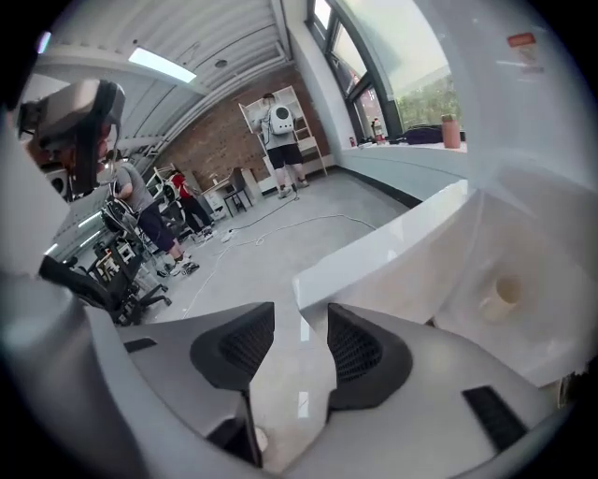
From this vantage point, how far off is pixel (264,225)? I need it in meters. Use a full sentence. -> Judging by eye, pixel (264,225) is 1.48 m from the camera.
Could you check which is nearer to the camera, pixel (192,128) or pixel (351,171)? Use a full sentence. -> Between pixel (192,128) and pixel (351,171), the one closer to the camera is pixel (351,171).
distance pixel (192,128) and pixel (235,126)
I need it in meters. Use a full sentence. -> The direct distance between pixel (192,128) and pixel (235,126) works out to 1.23 m.
